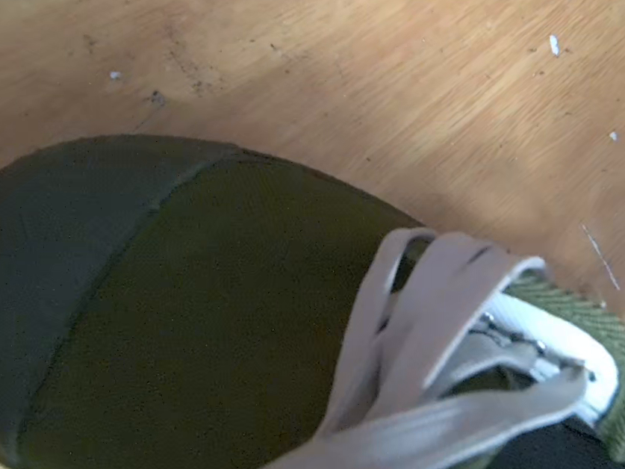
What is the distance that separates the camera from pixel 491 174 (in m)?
0.189

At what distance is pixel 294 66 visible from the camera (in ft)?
0.592

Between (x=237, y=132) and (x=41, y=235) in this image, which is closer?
(x=41, y=235)

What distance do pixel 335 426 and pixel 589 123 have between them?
17.4 centimetres

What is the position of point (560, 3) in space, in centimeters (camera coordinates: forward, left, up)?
(19.5, -10.6, 9.3)

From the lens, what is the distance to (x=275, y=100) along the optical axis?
0.179 m

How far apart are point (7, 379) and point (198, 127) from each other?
8.3cm

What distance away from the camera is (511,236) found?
18.9 centimetres

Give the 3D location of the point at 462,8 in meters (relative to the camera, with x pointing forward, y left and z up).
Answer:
(0.189, -0.060, 0.084)

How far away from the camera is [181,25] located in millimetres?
176

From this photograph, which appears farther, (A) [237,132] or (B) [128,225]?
(A) [237,132]

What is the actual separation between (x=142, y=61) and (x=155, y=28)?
1.1cm

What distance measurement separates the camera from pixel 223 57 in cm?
17.8

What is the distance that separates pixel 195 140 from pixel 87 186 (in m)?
0.033

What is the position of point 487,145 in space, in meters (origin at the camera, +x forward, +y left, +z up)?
(0.189, -0.070, 0.033)

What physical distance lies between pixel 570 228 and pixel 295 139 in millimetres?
117

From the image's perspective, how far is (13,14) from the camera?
0.171 m

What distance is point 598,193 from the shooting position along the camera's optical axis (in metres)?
0.195

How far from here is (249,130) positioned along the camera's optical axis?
0.178 m

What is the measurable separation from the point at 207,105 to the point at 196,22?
26 millimetres
